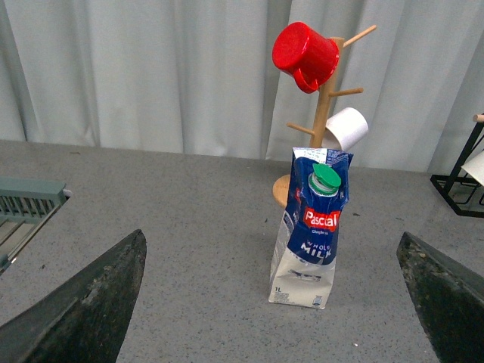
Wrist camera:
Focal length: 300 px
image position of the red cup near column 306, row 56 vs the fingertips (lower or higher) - Higher.
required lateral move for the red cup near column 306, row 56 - Right.
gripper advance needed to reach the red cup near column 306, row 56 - 35 cm.
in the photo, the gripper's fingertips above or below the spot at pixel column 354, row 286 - Above.
